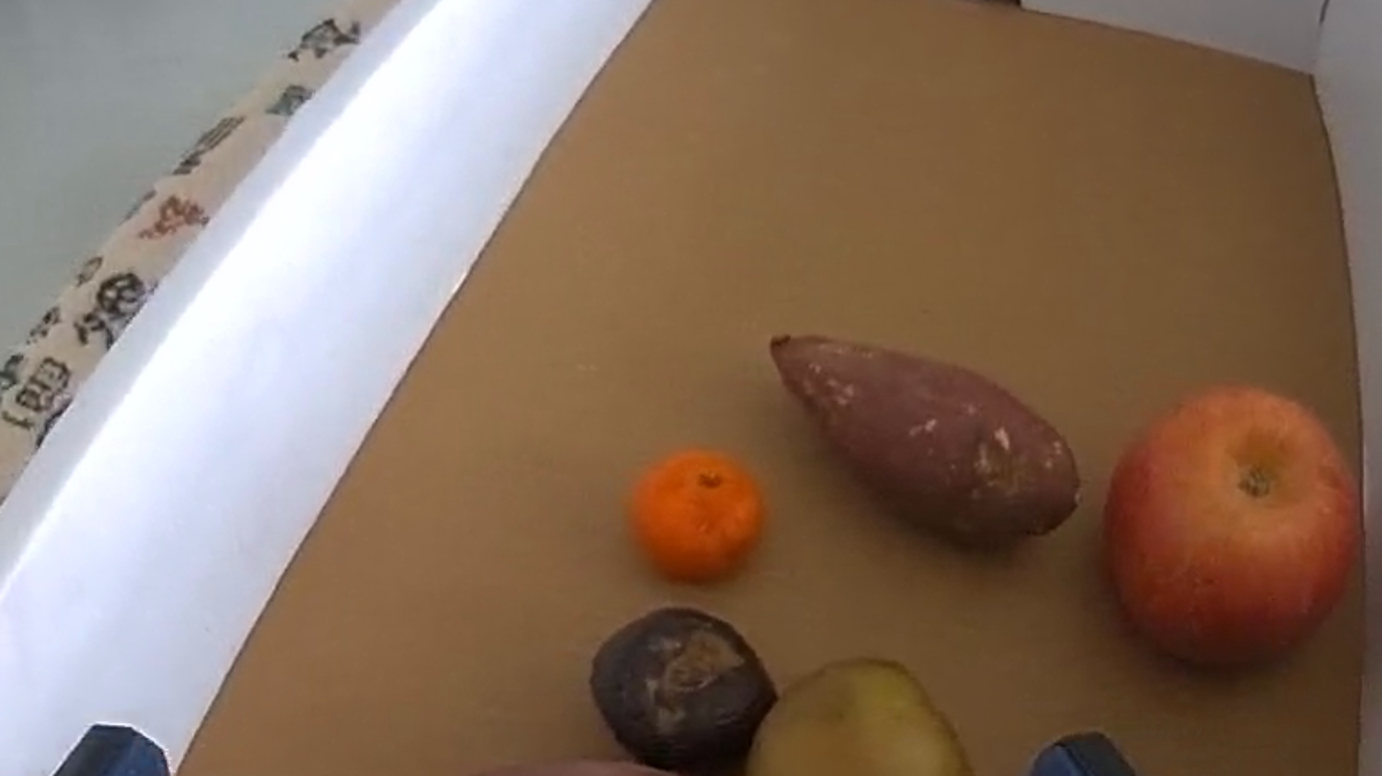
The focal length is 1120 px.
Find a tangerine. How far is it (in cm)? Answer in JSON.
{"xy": [697, 514], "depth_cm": 27.5}
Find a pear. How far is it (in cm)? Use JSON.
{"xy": [860, 773], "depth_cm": 21.1}
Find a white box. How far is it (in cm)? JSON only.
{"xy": [316, 247], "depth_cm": 27.8}
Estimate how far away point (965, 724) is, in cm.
25.5
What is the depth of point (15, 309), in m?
1.339
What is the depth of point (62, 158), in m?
1.519
